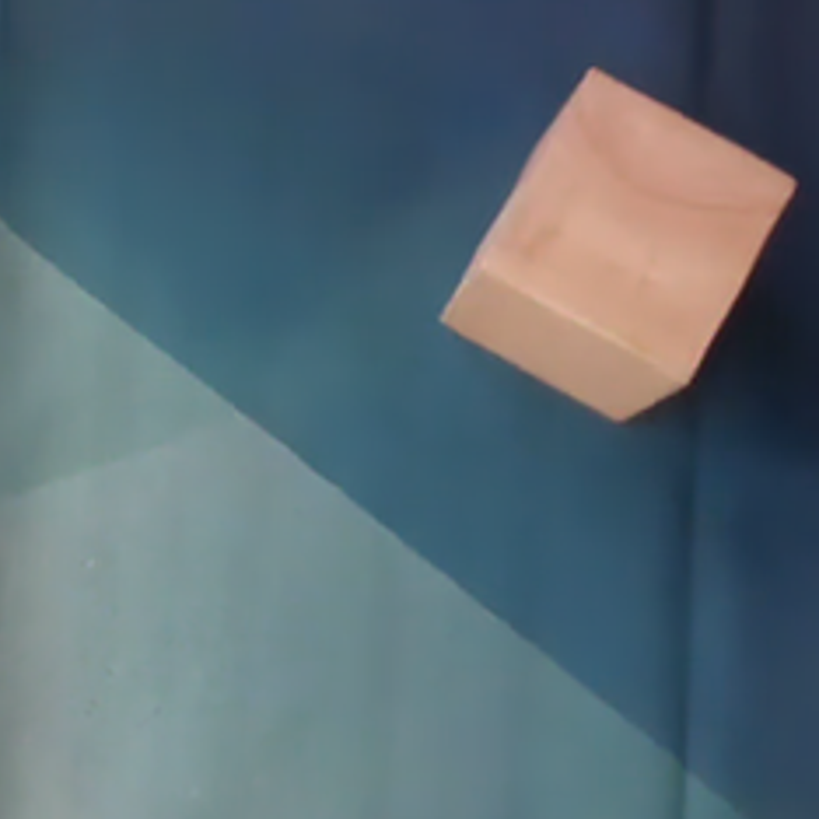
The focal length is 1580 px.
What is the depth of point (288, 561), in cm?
43.7
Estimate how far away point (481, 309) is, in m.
0.418
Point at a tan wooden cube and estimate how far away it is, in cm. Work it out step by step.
Location: (635, 225)
Edge pixels: (546, 383), (691, 123)
Span in the image = √((691 - 546)² + (383 - 123)²) = 298 px
Actual span ≈ 7.8 cm
Depth = focal length × actual span / span in the image = 1580 × 7.8 / 298 = 41.4 cm
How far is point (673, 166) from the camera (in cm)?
39.2
